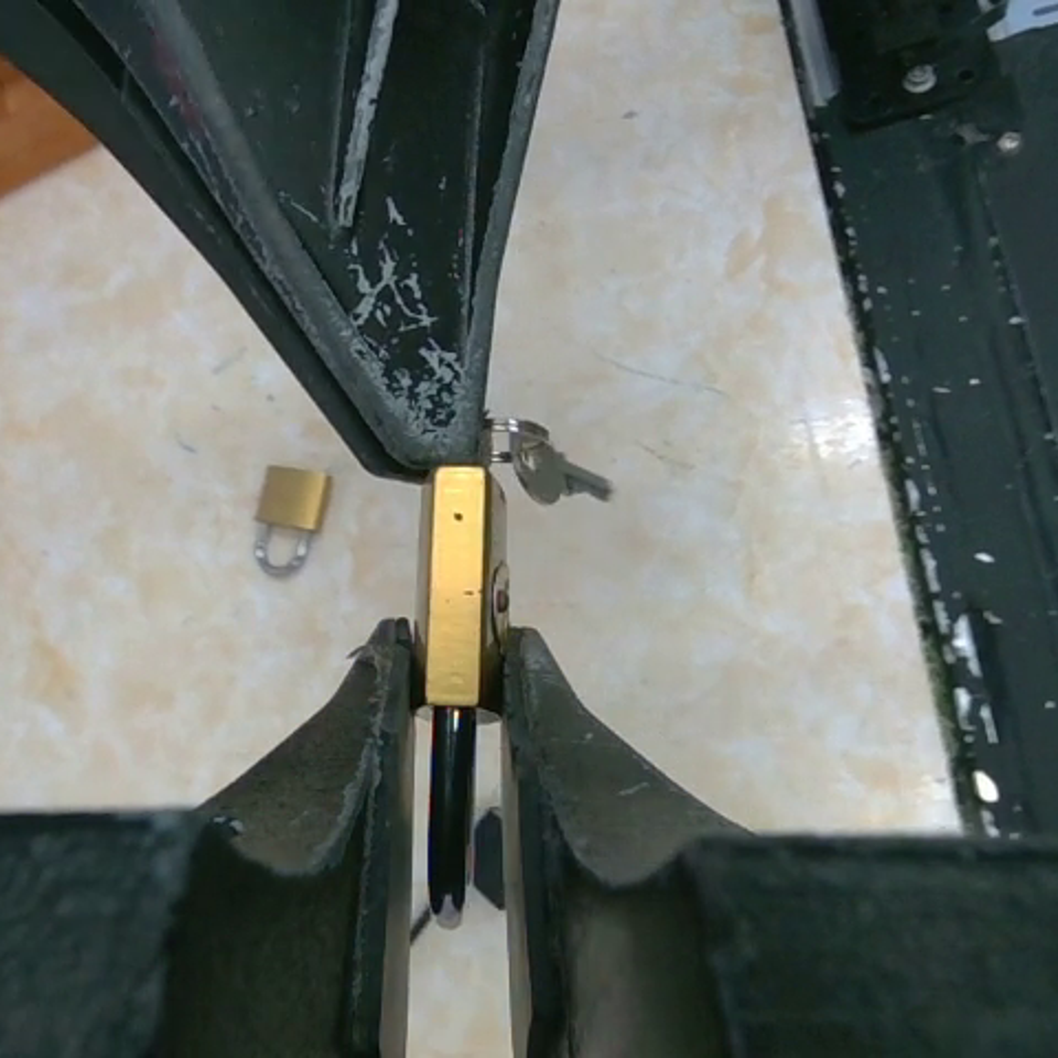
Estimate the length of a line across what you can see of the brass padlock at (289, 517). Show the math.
Real size ≈ 5.9 cm
Endpoints: (278, 576), (299, 468)
Size in the image = √((299 - 278)² + (576 - 468)²) = 110 px
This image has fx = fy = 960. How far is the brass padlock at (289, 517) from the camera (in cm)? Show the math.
Distance = focal length · real size / size in the image = 960 · 5.9 / 110 = 51.5 cm
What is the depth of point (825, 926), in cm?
3.2
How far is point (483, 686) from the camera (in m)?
0.120
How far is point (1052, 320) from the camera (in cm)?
41.3
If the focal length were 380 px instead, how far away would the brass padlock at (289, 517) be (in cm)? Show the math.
Distance = focal length · real size / size in the image = 380 · 5.9 / 110 = 20.4 cm
